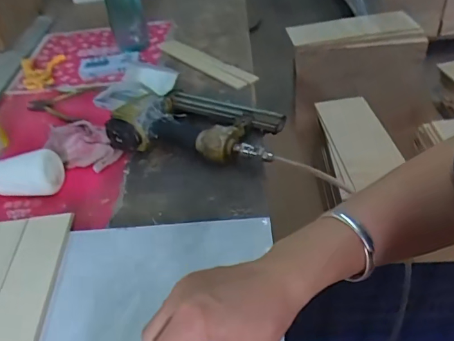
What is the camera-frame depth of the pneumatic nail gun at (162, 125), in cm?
61.7
